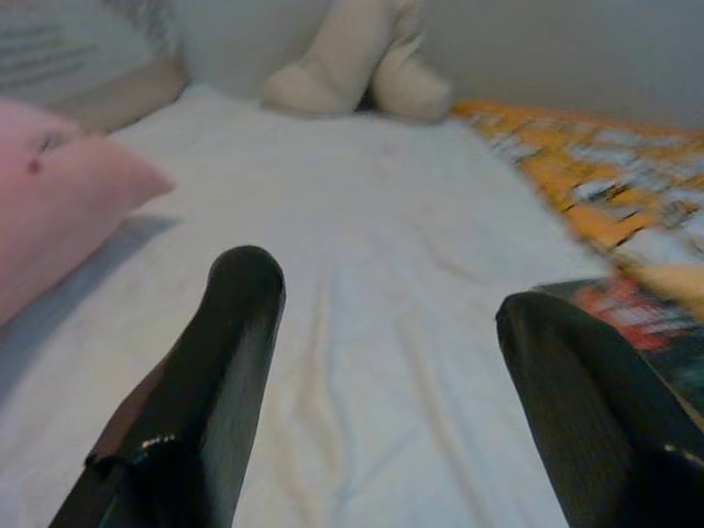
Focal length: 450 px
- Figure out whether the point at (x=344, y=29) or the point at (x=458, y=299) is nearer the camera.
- the point at (x=458, y=299)
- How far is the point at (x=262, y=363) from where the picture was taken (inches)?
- 3.6in
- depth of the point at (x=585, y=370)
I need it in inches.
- 2.8in
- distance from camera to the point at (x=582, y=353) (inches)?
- 2.8in
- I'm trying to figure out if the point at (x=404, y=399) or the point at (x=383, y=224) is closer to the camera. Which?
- the point at (x=404, y=399)
